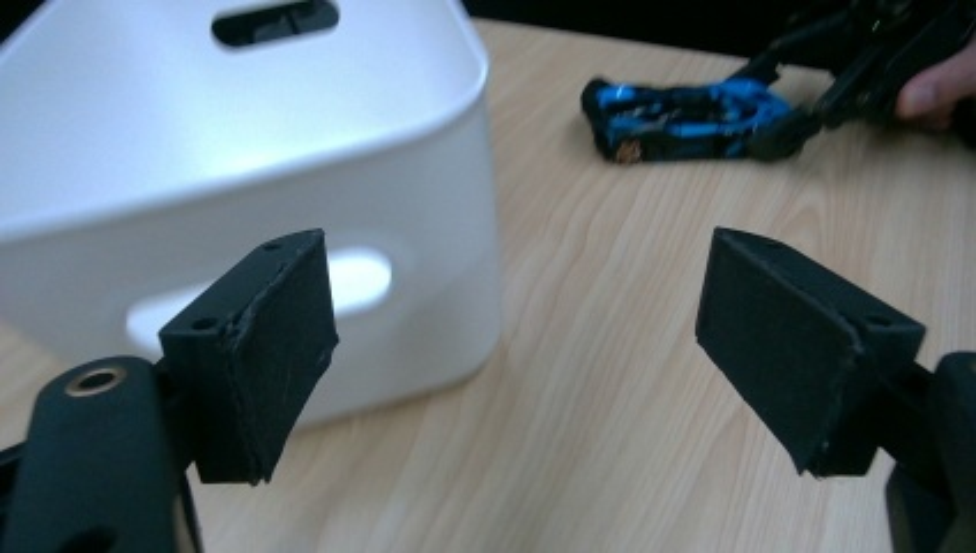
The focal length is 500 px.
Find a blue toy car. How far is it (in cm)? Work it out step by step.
Location: (687, 120)
Endpoints: (590, 121), (779, 118)
Span in the image = sqrt((779 - 590)^2 + (121 - 118)^2) = 189 px
True span ≈ 12.3 cm
Depth = focal length * true span / span in the image = 500 * 12.3 / 189 = 32.5 cm
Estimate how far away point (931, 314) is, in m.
0.247
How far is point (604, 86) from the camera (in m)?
0.353
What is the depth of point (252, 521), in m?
0.206
